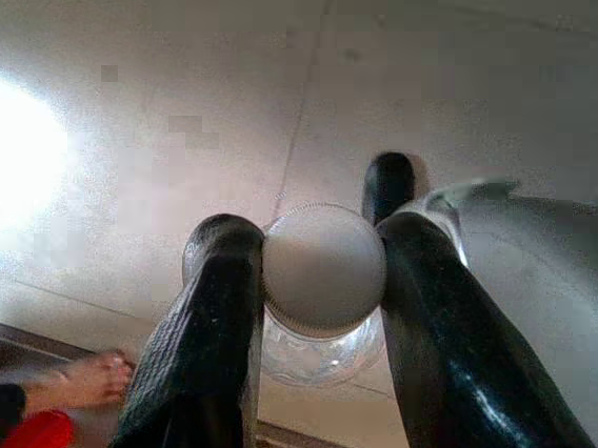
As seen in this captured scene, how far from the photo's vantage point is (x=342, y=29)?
0.616 meters

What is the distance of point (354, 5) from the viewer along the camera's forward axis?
0.608m

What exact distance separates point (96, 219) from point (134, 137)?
0.153 metres

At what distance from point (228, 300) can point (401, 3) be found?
0.646 meters

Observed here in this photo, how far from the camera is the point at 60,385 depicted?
650 mm

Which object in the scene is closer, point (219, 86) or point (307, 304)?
point (307, 304)

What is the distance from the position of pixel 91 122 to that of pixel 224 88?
0.764 feet

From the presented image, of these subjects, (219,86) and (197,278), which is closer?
(197,278)

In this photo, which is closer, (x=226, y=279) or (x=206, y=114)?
(x=226, y=279)

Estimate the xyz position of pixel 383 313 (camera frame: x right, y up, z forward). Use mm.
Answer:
(18, -19, 92)

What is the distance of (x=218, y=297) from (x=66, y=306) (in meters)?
0.792

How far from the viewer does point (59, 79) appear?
68.0 centimetres

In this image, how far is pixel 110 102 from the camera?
673mm

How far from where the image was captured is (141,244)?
0.694 metres

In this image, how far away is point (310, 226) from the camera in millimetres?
95

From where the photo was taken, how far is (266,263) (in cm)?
9.0

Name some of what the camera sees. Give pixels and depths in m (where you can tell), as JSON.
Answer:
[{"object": "clear bottle", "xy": [322, 280]}, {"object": "tiled floor", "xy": [160, 89], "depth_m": 0.657}]

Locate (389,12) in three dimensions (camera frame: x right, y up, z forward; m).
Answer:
(0.129, 0.304, 0.604)
